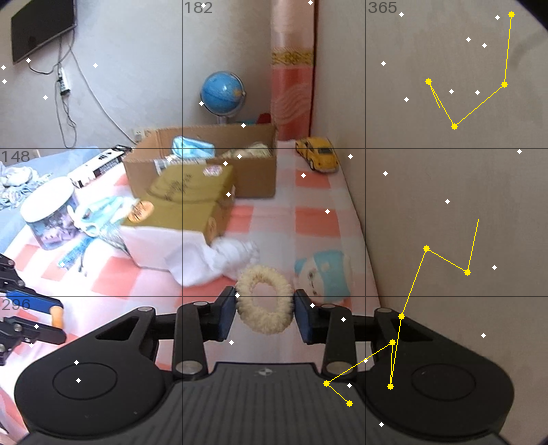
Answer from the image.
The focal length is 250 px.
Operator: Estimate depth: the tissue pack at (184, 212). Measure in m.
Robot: 0.24 m
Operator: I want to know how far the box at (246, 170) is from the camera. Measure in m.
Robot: 0.33 m
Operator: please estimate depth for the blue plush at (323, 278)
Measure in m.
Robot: 0.20 m
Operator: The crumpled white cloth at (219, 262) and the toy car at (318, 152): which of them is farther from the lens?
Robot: The toy car
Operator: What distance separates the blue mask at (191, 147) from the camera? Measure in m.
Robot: 0.40 m
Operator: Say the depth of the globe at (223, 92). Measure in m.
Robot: 0.99 m
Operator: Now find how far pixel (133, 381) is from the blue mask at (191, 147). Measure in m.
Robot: 0.41 m
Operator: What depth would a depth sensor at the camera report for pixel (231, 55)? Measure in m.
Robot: 1.03 m
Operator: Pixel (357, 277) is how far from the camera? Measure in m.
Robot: 0.25 m
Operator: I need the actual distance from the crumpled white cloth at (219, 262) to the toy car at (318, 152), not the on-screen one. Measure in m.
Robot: 0.29 m
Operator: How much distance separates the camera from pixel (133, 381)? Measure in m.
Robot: 0.04 m
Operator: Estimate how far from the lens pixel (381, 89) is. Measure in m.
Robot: 0.24 m
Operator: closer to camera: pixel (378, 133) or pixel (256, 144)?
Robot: Pixel (378, 133)
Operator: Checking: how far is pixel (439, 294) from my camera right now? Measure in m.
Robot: 0.14 m
